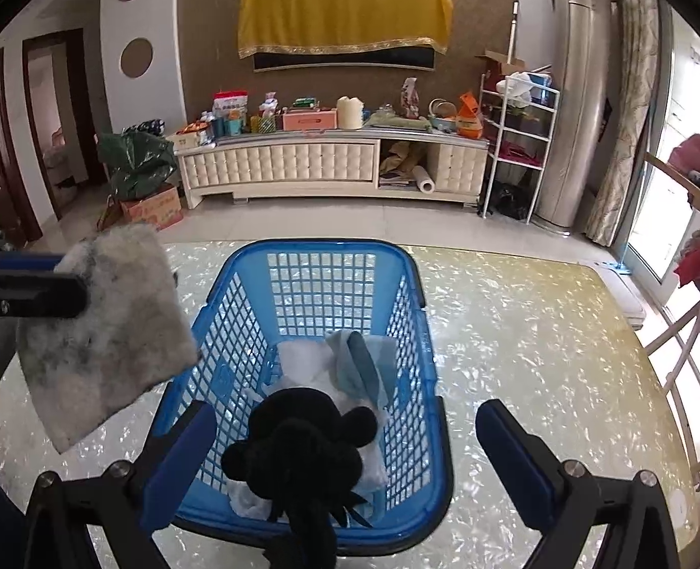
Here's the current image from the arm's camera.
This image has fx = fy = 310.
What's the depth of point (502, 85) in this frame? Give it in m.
1.154

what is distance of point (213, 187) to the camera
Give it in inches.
63.8

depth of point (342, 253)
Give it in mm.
310

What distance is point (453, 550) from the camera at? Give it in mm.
184

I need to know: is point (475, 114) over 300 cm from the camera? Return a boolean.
False

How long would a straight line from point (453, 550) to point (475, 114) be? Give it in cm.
166.7

